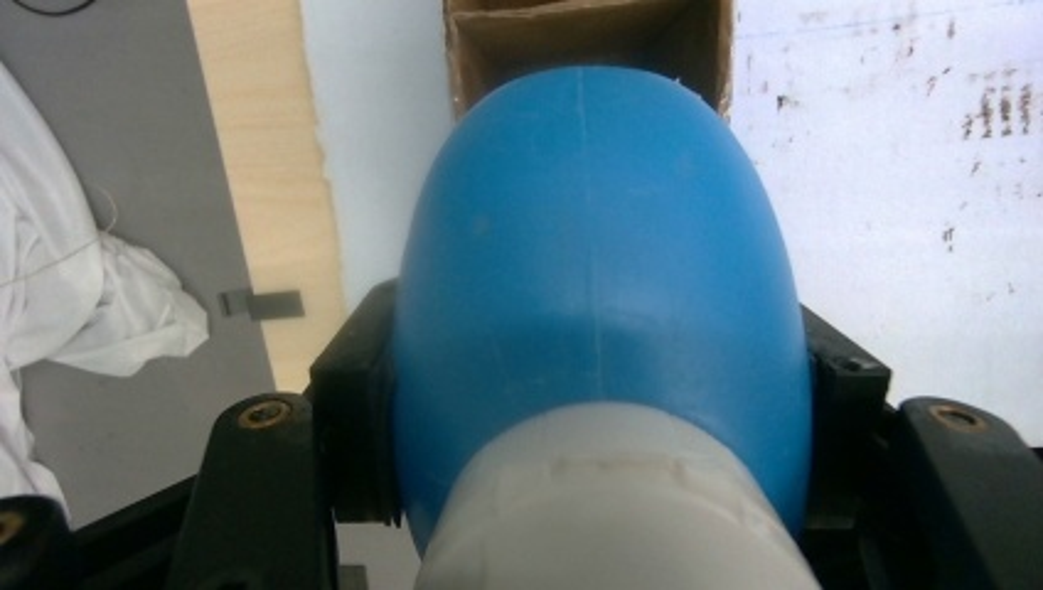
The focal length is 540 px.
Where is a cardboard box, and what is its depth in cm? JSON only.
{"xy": [512, 38], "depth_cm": 21.9}
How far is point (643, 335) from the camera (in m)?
0.07
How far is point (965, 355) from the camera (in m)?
0.37
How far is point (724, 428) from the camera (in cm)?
6.8
